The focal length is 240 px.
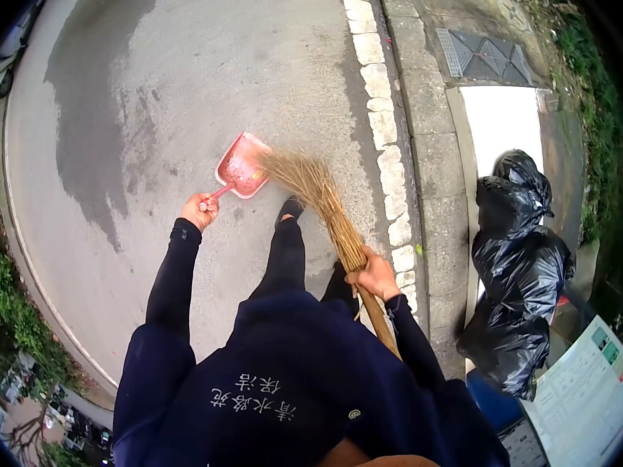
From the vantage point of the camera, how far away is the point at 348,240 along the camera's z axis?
0.601 metres

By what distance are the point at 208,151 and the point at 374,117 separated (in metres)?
0.876

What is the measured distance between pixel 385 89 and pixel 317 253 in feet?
3.210

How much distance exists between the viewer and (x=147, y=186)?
1.178 meters

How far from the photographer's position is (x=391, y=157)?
45.75 inches

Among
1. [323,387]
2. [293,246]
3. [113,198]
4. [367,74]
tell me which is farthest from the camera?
[113,198]

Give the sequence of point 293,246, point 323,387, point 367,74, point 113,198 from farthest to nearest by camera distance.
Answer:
point 113,198, point 367,74, point 293,246, point 323,387

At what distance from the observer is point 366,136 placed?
3.731 ft

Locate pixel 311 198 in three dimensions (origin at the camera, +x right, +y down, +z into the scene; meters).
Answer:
(-0.001, -0.119, 0.803)

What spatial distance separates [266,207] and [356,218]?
486mm

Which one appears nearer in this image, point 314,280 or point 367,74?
point 367,74

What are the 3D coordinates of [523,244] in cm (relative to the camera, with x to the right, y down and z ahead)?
(123.2, 4.9, 97.4)

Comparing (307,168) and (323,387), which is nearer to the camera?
(323,387)

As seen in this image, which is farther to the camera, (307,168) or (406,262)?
(406,262)

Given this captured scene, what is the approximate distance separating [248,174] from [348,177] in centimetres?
50.9

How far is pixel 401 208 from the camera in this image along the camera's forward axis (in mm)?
1271

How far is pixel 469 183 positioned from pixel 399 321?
108.9 centimetres

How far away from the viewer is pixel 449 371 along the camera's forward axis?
2201mm

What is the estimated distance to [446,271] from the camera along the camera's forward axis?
138.2cm

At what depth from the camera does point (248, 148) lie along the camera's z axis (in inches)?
43.51

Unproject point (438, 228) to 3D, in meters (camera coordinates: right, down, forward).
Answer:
(0.749, -0.037, 1.265)

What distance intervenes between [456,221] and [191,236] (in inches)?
53.86

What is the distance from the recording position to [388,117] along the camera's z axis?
1089 millimetres
